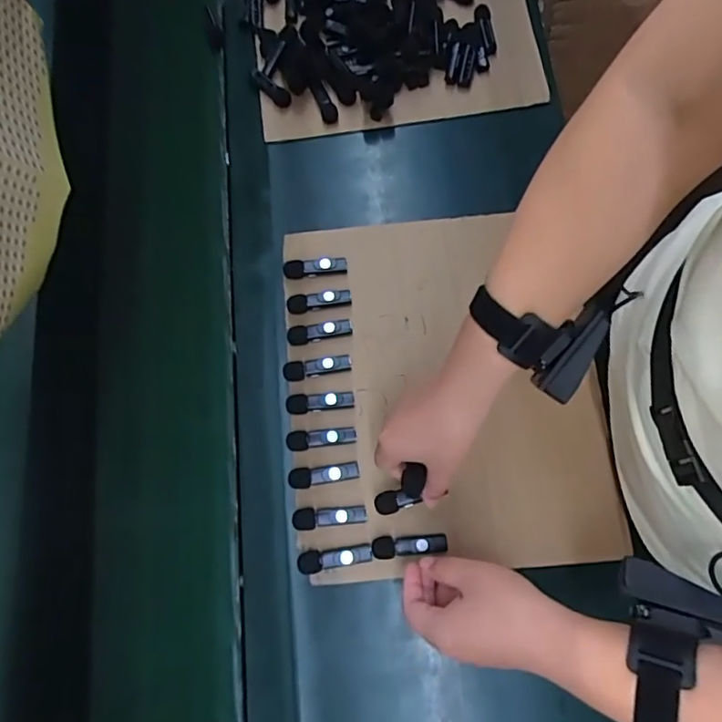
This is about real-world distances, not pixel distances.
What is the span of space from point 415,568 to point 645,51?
37.7 centimetres

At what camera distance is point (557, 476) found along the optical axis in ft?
1.816

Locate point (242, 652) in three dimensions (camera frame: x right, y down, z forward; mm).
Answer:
(-116, 284, 537)

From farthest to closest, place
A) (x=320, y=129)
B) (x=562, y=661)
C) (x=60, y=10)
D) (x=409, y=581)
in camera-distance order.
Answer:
(x=60, y=10), (x=320, y=129), (x=409, y=581), (x=562, y=661)

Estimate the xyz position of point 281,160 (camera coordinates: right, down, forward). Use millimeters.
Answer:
(-96, -241, 663)

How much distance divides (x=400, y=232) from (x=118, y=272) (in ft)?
0.998

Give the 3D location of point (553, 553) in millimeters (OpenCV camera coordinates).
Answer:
(190, 190, 542)

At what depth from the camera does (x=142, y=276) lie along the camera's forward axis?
0.598 m

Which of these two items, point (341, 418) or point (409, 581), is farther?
point (341, 418)

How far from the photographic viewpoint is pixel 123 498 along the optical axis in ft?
1.909

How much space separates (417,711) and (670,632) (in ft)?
0.865

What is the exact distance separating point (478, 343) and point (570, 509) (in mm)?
265

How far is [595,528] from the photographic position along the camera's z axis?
54.0cm

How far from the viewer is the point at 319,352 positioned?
54.3cm

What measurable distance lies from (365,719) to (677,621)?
29.5 centimetres

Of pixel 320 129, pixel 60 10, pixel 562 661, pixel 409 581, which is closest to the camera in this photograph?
pixel 562 661

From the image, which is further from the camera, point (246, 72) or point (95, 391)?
point (246, 72)

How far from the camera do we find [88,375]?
57.2cm

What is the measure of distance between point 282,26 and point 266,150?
17.1 centimetres

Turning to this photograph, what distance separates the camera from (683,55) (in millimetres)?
256

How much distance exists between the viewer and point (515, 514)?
21.86 inches

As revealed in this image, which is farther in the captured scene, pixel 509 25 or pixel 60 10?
pixel 60 10

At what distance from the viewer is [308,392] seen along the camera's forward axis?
53.1 centimetres
